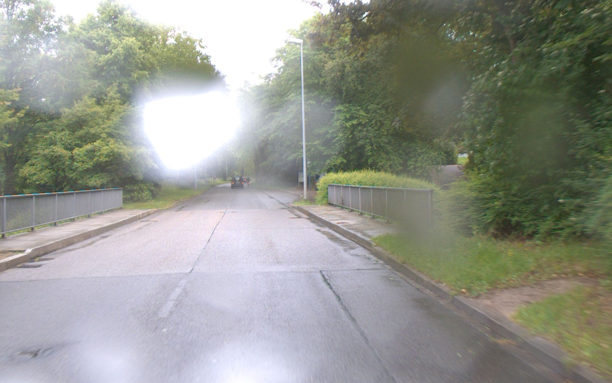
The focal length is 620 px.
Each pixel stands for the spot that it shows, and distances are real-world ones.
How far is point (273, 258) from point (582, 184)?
5646 millimetres

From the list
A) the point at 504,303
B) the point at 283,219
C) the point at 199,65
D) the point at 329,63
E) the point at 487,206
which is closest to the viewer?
the point at 504,303

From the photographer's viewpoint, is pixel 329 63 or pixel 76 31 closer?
pixel 329 63

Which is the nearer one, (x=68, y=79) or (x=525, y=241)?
(x=525, y=241)

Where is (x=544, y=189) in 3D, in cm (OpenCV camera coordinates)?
(414, -3, 1089)

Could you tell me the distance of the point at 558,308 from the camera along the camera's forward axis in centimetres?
620

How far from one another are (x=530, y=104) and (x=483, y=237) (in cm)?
277

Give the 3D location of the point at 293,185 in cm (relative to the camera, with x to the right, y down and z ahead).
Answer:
(-153, -71, 7745)

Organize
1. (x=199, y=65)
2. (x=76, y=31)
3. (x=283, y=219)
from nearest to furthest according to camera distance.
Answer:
1. (x=283, y=219)
2. (x=76, y=31)
3. (x=199, y=65)

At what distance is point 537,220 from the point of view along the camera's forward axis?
1130 centimetres

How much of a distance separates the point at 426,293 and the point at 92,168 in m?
25.4

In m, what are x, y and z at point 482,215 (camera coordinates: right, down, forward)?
(3.43, 0.44, 12.21)

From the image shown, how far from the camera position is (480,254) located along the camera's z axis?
9931 millimetres

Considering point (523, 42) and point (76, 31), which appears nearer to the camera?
point (523, 42)

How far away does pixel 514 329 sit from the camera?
623 cm

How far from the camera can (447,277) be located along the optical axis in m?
8.72

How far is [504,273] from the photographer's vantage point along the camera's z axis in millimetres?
8350

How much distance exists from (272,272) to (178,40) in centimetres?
4288

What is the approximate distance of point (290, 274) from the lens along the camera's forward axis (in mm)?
9916

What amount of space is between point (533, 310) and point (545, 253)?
10.7ft

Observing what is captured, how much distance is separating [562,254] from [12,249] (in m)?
10.7

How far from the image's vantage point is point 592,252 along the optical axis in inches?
338

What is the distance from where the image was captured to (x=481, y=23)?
44.9ft
